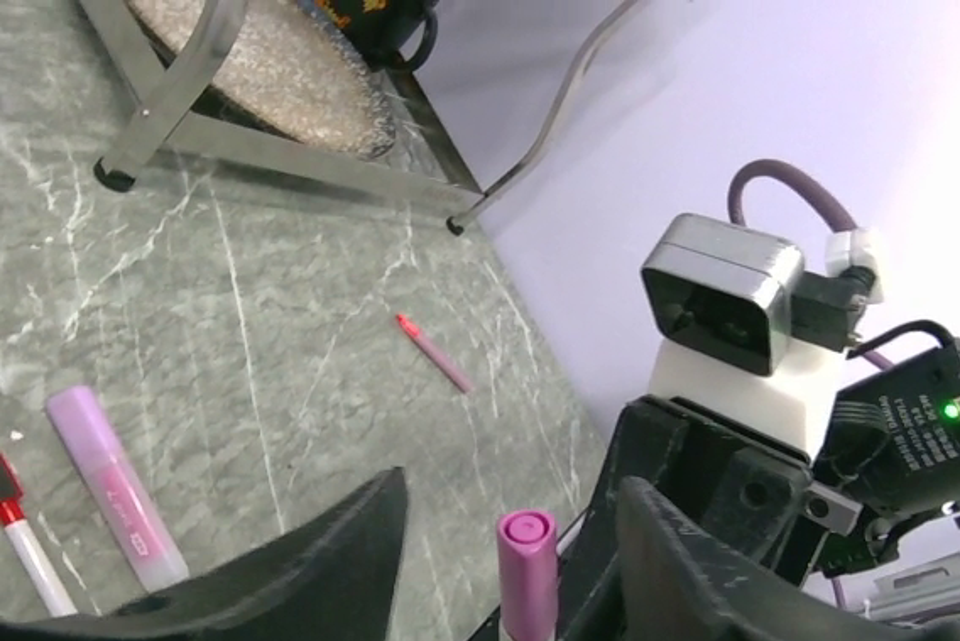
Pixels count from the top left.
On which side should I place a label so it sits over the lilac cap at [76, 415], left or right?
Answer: Left
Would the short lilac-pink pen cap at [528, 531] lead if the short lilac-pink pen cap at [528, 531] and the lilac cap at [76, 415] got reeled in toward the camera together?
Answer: Yes
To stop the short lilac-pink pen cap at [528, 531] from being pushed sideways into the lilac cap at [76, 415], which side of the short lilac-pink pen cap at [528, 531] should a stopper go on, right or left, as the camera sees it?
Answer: Left
